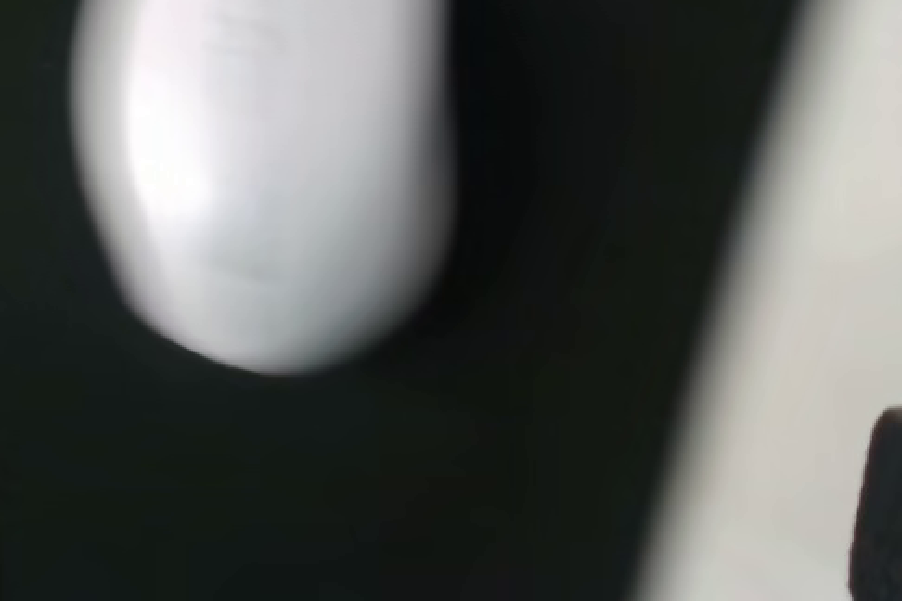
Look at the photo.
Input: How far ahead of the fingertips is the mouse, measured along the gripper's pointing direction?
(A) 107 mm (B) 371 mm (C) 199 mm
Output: (A)
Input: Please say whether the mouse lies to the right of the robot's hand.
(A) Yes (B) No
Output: (B)
